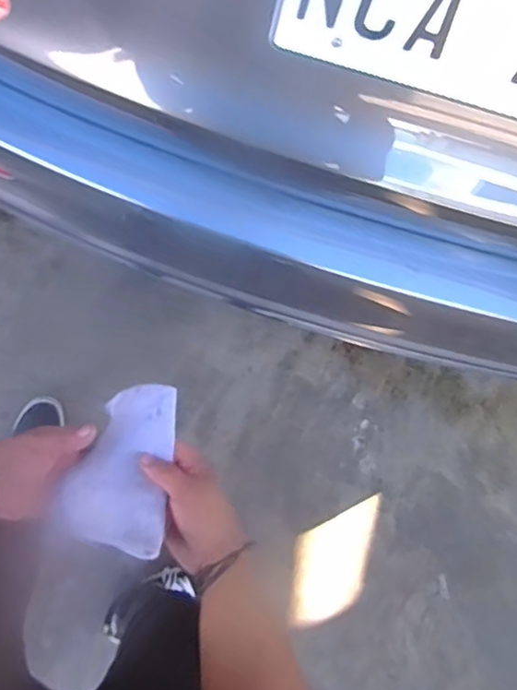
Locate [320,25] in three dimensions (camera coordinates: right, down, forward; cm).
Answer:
(5.1, -26.3, 49.1)

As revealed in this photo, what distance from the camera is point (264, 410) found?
134.5cm

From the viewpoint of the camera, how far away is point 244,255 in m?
1.319

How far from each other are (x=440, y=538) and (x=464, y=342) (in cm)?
43.6

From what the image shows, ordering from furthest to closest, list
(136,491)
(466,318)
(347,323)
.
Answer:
(347,323) > (466,318) > (136,491)

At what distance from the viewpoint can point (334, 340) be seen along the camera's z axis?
1.378 meters

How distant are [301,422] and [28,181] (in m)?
0.730

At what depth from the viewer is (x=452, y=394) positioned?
4.623ft

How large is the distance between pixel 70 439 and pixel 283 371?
0.839m

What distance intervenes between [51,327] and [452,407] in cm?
91.4

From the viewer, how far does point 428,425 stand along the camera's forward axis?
53.90 inches

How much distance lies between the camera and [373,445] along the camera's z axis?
4.456 ft

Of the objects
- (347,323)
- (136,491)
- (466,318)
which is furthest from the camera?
(347,323)

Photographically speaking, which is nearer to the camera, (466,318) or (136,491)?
(136,491)

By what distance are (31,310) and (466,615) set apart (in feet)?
3.775

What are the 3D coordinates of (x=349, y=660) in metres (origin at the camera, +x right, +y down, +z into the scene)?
(0.182, 0.634, 1.276)

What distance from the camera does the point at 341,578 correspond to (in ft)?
4.281

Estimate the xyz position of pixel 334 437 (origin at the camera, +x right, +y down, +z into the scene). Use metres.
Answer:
(0.164, 0.201, 1.351)

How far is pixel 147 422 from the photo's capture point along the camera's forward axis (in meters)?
0.591

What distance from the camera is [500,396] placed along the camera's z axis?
4.682 ft

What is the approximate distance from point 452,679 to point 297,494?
0.517m

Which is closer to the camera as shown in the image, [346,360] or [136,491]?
[136,491]

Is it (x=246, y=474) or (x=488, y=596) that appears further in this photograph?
(x=488, y=596)
